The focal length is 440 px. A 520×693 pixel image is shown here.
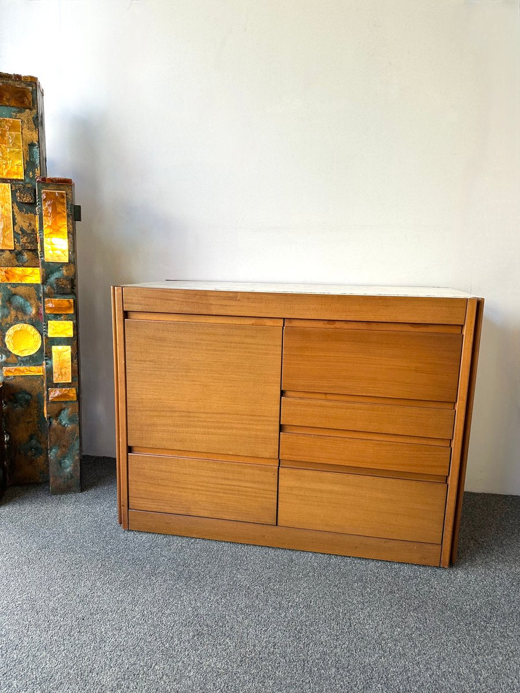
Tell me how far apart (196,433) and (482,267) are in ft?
4.35

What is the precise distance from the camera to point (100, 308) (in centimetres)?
211

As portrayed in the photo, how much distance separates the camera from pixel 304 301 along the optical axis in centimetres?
139

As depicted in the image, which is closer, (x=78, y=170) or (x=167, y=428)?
(x=167, y=428)

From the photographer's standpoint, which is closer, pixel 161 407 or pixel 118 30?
pixel 161 407

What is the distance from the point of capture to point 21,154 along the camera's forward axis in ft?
5.67

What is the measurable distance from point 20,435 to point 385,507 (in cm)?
150

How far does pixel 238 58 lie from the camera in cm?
184

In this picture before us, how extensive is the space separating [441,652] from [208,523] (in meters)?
0.79

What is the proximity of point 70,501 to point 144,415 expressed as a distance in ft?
1.94

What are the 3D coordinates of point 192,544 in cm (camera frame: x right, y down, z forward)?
(-24, 69, 154)

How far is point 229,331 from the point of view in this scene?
4.77 feet

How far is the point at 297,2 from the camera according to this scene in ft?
5.79

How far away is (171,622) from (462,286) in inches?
63.4

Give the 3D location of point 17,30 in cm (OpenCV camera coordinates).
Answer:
(-106, -139, 195)

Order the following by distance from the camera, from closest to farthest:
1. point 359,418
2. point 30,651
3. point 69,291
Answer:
point 30,651
point 359,418
point 69,291

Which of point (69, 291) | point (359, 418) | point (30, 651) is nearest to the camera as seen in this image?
point (30, 651)

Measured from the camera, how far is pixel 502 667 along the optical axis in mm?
1078

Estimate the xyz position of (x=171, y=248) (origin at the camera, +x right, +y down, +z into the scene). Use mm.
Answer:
(-401, -443, 2010)

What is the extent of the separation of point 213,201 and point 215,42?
0.64 metres

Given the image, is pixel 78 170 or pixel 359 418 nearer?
pixel 359 418

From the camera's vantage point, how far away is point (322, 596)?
130cm

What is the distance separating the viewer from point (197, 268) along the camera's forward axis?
78.7 inches
